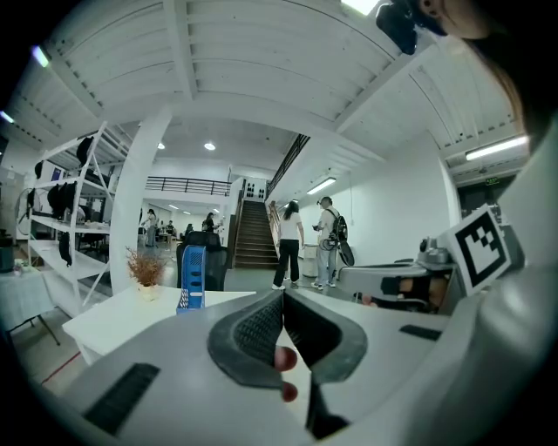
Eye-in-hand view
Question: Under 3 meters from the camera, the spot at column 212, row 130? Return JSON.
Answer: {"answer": false}

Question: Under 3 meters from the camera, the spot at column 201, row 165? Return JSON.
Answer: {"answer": false}

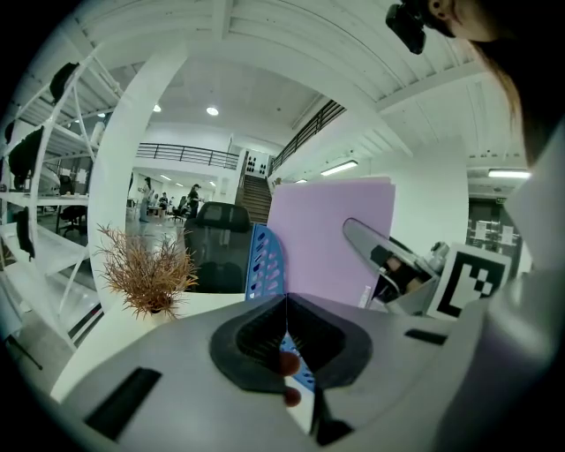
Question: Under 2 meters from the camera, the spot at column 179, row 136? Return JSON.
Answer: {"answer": false}

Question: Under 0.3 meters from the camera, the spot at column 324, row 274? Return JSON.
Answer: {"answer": true}

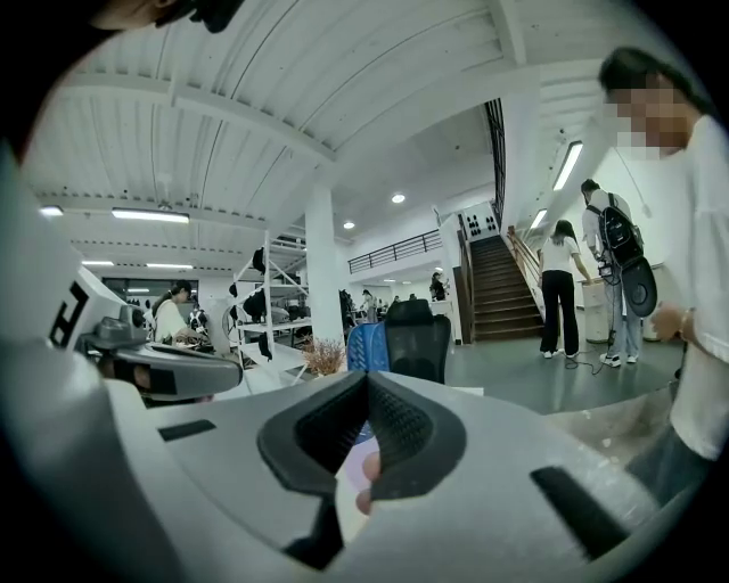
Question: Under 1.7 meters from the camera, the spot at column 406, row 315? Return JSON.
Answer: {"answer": true}

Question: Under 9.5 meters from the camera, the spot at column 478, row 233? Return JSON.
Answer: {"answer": true}

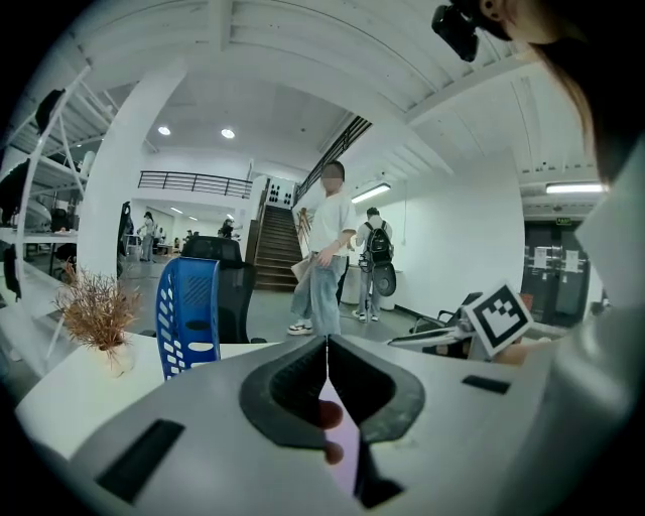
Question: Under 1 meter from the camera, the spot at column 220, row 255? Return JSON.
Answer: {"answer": true}

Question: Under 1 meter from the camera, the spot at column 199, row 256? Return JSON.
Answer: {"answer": true}

